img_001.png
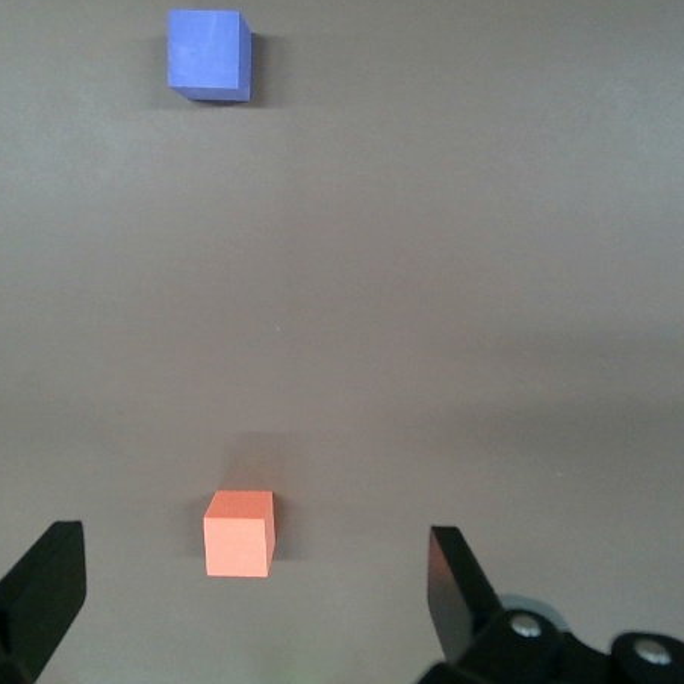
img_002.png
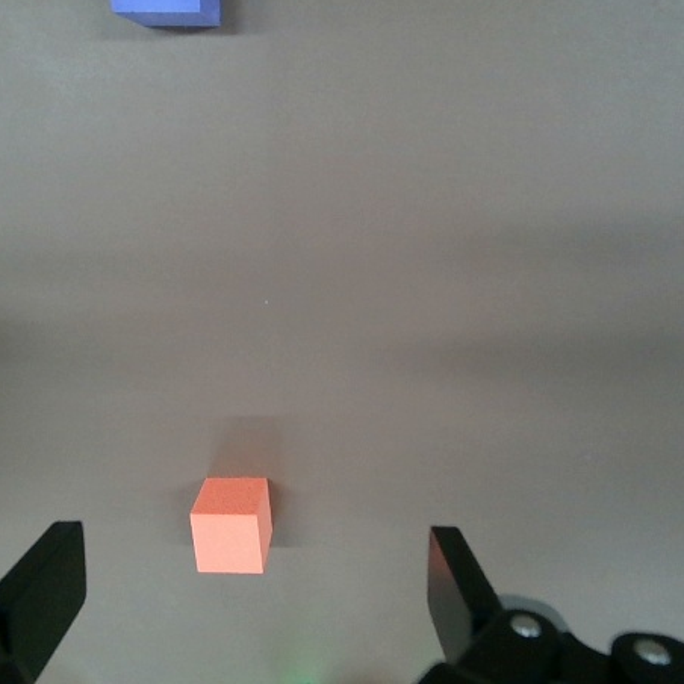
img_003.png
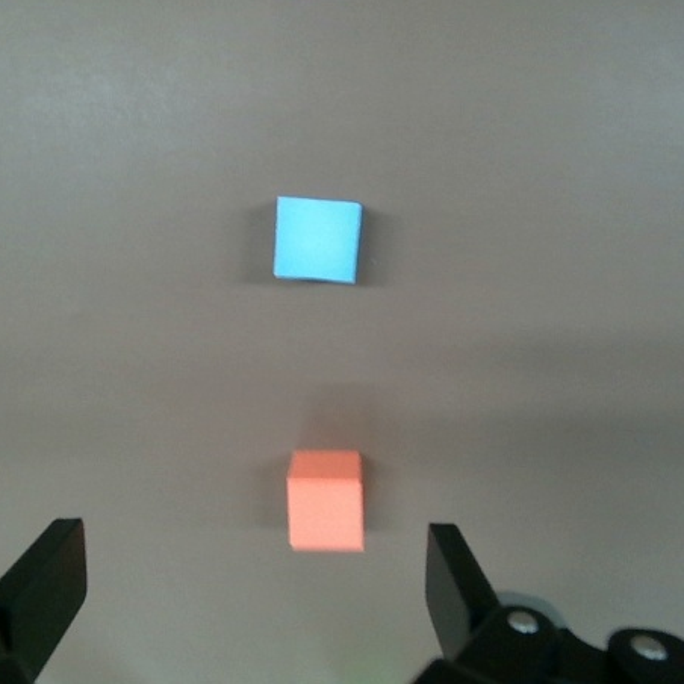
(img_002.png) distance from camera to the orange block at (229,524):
20.2 inches
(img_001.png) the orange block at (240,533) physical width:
2.8 inches
